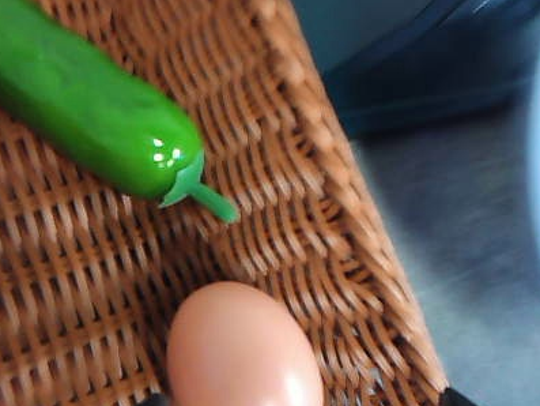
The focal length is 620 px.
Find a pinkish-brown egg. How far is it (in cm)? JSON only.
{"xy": [244, 378], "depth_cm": 17.6}
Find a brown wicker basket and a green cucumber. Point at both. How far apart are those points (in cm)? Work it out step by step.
Brown wicker basket: pixel (324, 192), depth ≈ 19.8 cm
Green cucumber: pixel (37, 63), depth ≈ 17.6 cm
Offset across the image ≈ 8.9 cm
Depth offset = 19.8 - 17.6 = 2.2 cm
Straight-line distance = sqrt(offset across the image^2 + depth offset^2) = sqrt(8.9^2 + 2.2^2) = 9.2 cm
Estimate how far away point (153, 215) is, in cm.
21.2
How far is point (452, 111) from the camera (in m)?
0.312
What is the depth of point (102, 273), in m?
0.201
